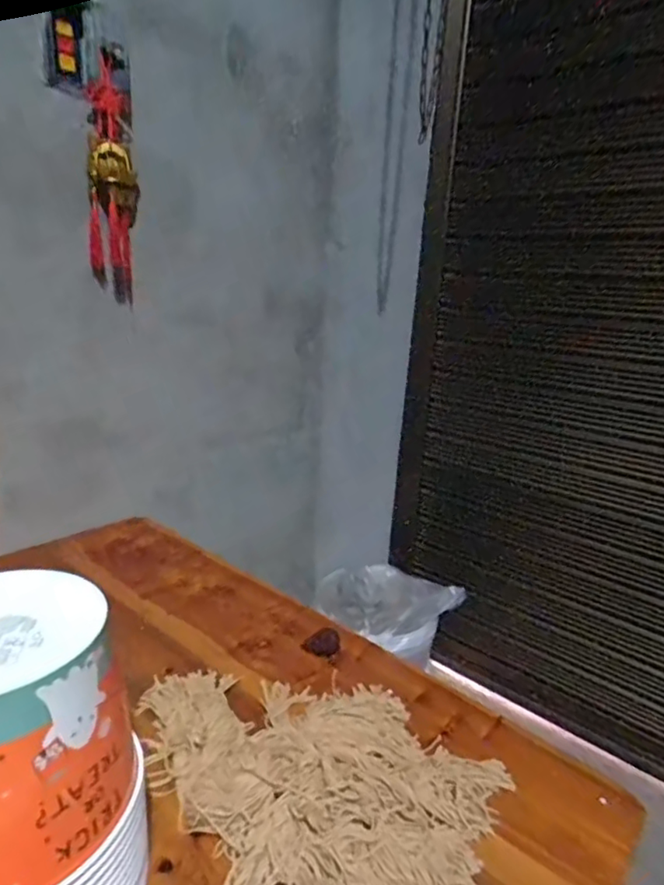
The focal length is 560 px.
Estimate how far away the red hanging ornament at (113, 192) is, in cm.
86.3
